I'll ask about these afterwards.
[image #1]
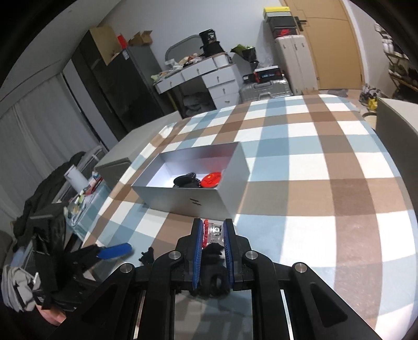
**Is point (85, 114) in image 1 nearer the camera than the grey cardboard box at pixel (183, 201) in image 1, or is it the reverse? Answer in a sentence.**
Point (85, 114) in image 1 and the grey cardboard box at pixel (183, 201) in image 1 differ in depth, and the closer of them is the grey cardboard box at pixel (183, 201) in image 1.

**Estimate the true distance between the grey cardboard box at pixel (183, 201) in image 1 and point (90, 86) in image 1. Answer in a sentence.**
The grey cardboard box at pixel (183, 201) in image 1 and point (90, 86) in image 1 sit about 302.9 centimeters from each other.

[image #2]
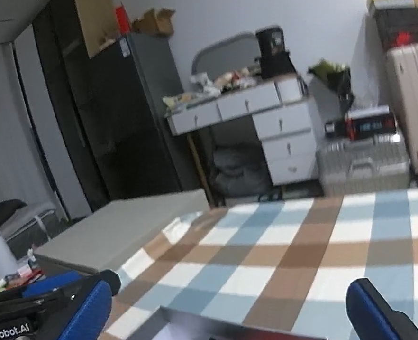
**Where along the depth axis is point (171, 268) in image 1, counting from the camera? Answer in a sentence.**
Point (171, 268) in image 1 is at a depth of 6.6 centimeters.

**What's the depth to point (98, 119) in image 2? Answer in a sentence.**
The estimated depth of point (98, 119) in image 2 from the camera is 240.1 centimeters.

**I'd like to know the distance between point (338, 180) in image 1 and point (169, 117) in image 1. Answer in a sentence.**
Point (338, 180) in image 1 and point (169, 117) in image 1 are 66.8 centimeters apart.

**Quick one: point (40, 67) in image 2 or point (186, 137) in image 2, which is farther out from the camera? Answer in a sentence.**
Depth comparison of point (186, 137) in image 2 and point (40, 67) in image 2: the farther is point (40, 67) in image 2.

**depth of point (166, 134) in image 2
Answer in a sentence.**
The camera's distance to point (166, 134) in image 2 comes out to 208.9 centimeters.

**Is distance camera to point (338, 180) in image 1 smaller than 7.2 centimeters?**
no

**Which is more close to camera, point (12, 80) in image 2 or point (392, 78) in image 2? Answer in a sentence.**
Between point (12, 80) in image 2 and point (392, 78) in image 2, the one that comes first in depth is point (392, 78) in image 2.

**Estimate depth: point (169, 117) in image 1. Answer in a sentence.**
The camera is separated from point (169, 117) in image 1 by 65.6 centimeters.

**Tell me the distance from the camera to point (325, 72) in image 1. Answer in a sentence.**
The camera's distance to point (325, 72) in image 1 comes out to 128.9 centimeters.

